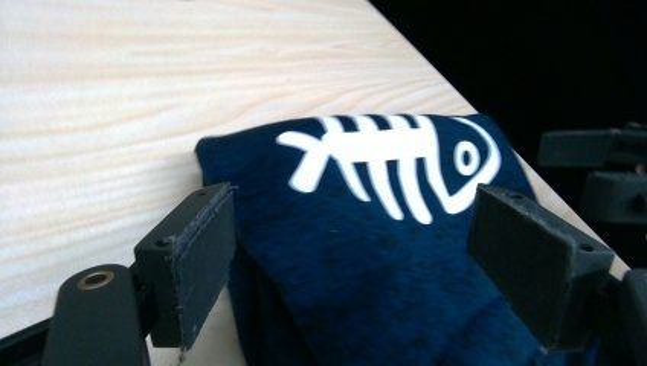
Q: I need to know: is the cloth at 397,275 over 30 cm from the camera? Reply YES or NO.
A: NO.
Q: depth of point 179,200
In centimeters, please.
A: Roughly 16.0 cm.
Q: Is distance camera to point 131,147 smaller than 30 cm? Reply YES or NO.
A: YES.
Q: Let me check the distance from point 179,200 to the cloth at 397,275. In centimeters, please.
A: Roughly 10.7 cm.
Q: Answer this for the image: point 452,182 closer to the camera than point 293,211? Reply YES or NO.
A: NO.
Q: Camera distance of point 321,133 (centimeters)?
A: Roughly 15.3 cm.
